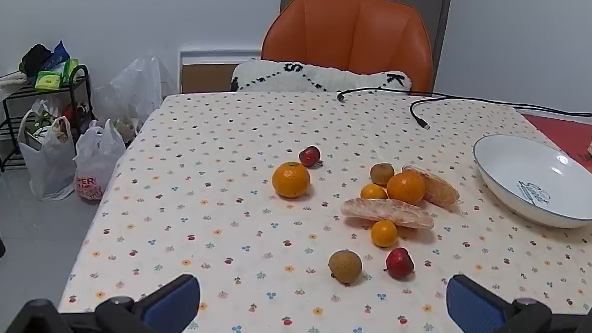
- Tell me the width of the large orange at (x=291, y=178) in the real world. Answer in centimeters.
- 4 cm
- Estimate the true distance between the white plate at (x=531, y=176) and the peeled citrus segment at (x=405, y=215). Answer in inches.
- 10 in
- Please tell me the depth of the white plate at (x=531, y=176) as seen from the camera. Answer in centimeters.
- 49 cm
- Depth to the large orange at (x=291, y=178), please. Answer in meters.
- 0.39 m
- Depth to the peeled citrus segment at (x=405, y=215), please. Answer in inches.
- 14 in
